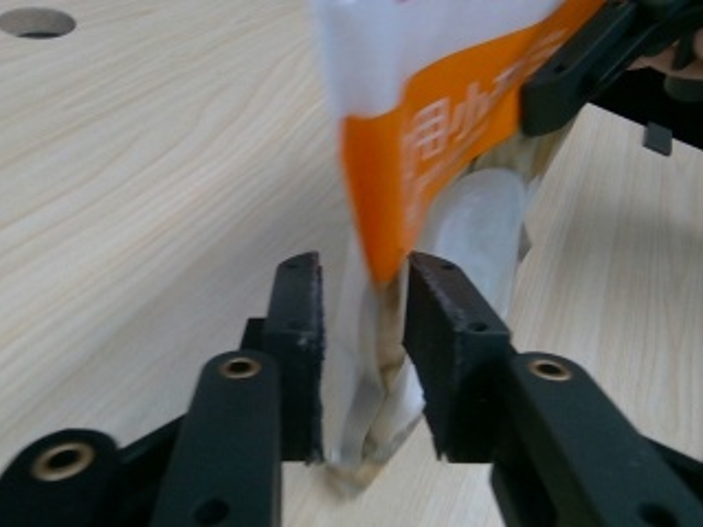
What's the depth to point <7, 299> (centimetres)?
Maybe 18.2 centimetres.

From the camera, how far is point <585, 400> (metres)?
Depth: 0.065 metres.

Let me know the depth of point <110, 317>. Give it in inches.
7.4 inches or so.

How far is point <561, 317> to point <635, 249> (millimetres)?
I get 93 millimetres.

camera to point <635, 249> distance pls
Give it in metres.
Looks like 0.301 metres.

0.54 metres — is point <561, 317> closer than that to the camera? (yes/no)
Yes

